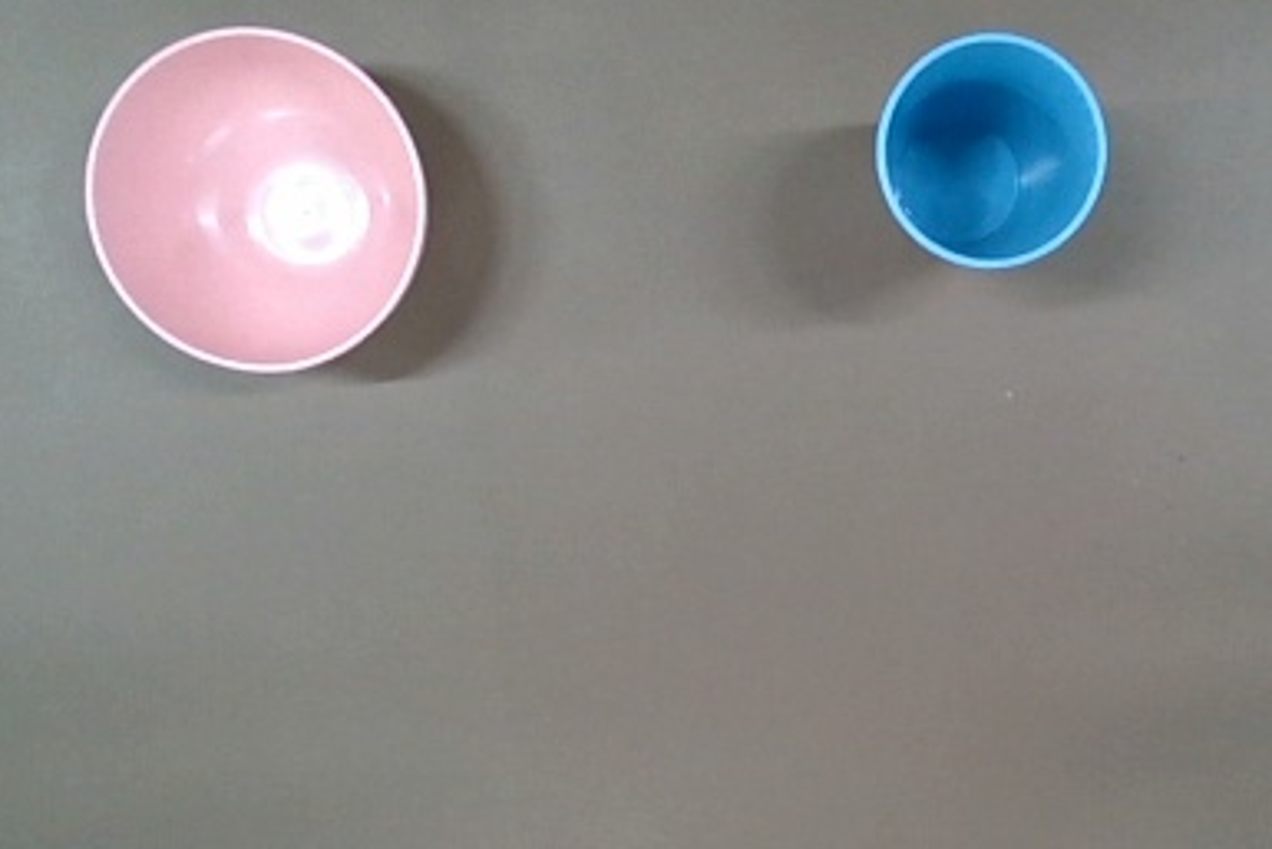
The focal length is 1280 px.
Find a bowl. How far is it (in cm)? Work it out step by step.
Location: (252, 166)
Edges: (256, 28), (256, 371)
Size in pixels = 371 - 28 = 343 px
True size ≈ 13.8 cm
Distance from the camera = focal length × true size / size in pixels = 1280 × 13.8 / 343 = 51.5 cm
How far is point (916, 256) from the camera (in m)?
0.57
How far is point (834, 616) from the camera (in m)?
0.59
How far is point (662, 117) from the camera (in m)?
0.56
